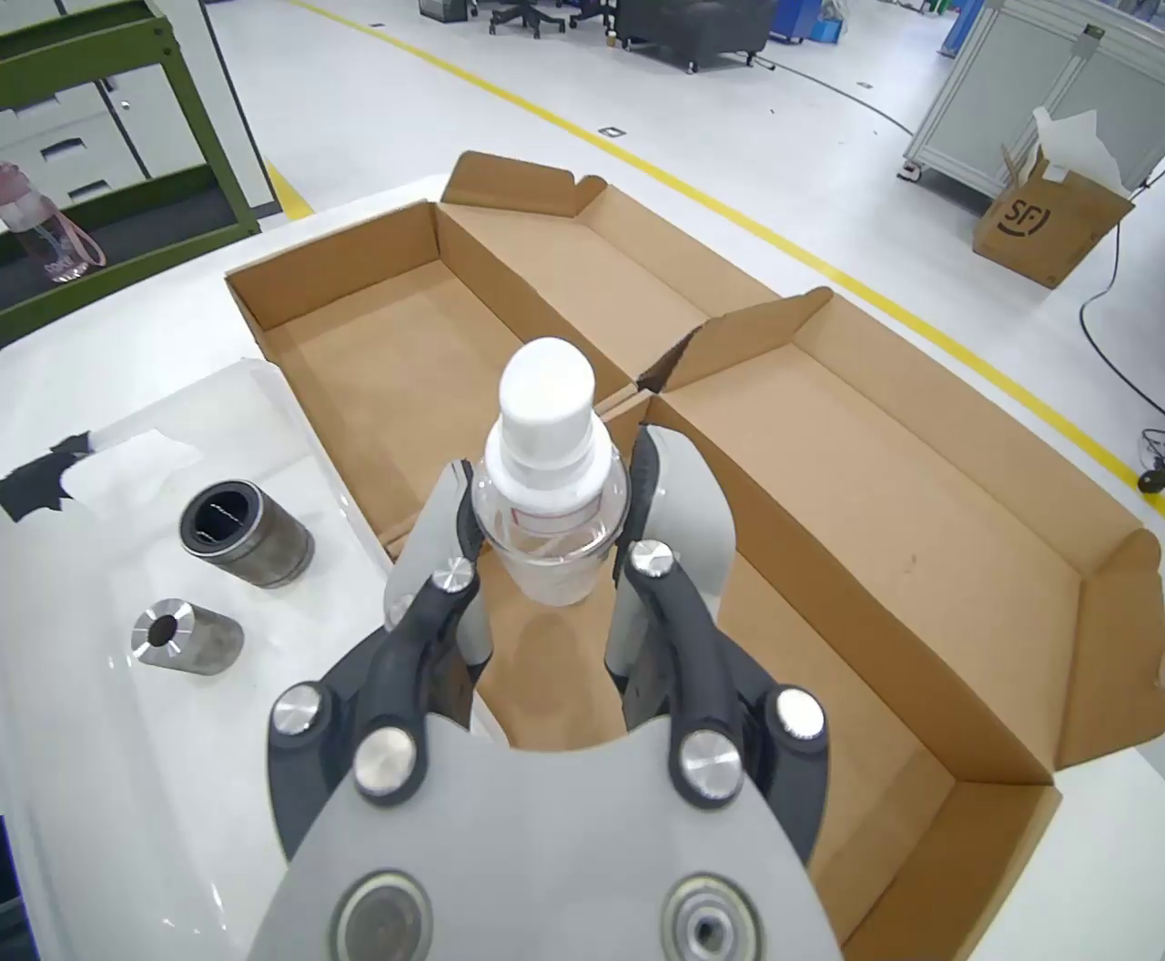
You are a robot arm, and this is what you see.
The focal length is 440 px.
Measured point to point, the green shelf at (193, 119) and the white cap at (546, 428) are 95.2 cm apart.
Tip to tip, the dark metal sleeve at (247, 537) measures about 8.2 cm.
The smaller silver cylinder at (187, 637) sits 23.4 cm from the camera.
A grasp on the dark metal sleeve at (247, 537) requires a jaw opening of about 5.4 cm.
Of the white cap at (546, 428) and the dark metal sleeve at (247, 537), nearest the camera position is the white cap.
